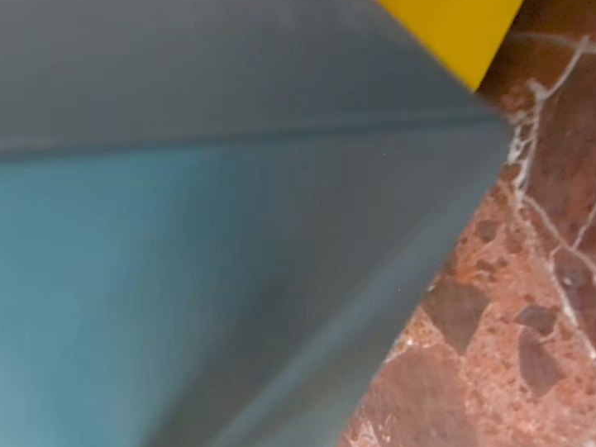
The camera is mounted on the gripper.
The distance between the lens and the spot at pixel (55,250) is 54 millimeters.
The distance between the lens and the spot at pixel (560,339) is 162 millimeters.
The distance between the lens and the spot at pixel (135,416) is 78 millimeters.
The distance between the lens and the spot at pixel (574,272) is 155 millimeters.
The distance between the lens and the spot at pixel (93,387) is 70 millimeters.
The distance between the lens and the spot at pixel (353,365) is 94 millimeters.
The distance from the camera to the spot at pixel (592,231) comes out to 150 millimeters.
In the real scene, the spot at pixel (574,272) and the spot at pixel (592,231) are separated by 12 millimeters, point to point.
